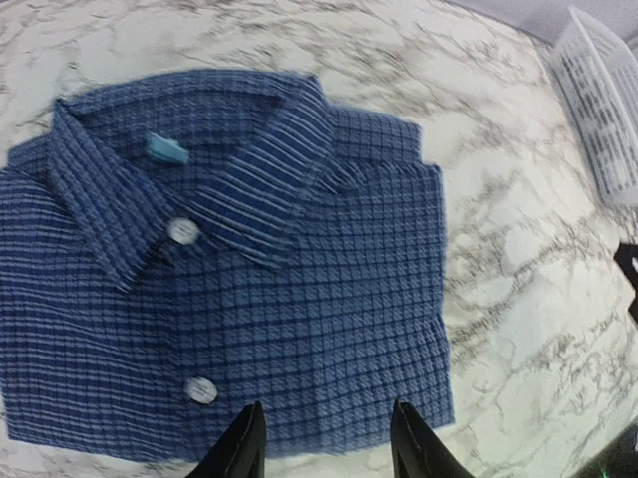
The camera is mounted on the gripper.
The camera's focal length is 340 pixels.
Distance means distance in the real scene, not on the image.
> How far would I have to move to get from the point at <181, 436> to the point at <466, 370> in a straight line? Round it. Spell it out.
twenty-five centimetres
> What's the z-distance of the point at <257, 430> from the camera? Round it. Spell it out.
eight centimetres
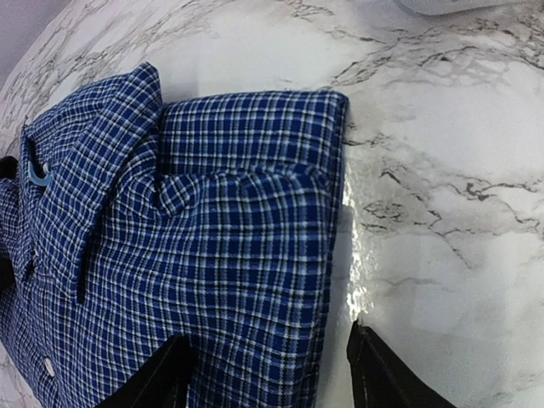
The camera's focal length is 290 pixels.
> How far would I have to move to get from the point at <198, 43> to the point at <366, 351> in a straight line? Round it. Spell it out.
eighteen centimetres
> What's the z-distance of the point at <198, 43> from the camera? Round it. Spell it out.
sixteen centimetres
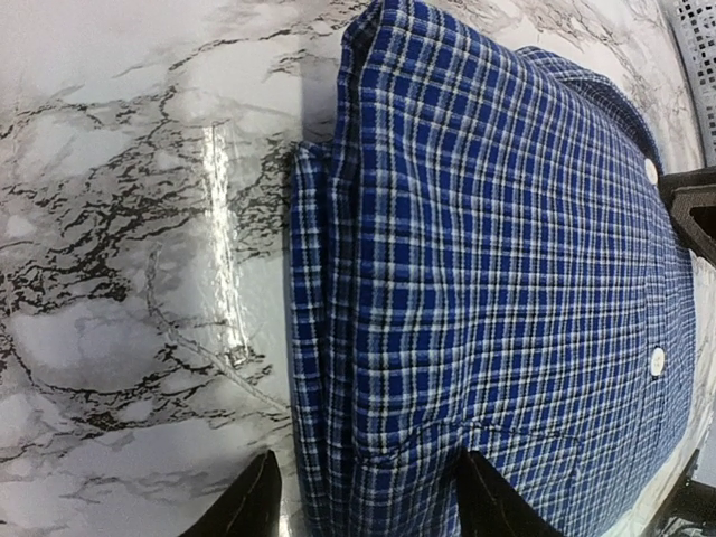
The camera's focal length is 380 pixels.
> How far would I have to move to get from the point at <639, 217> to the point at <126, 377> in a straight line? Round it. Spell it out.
nineteen centimetres
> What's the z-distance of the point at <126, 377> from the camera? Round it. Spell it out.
eight centimetres
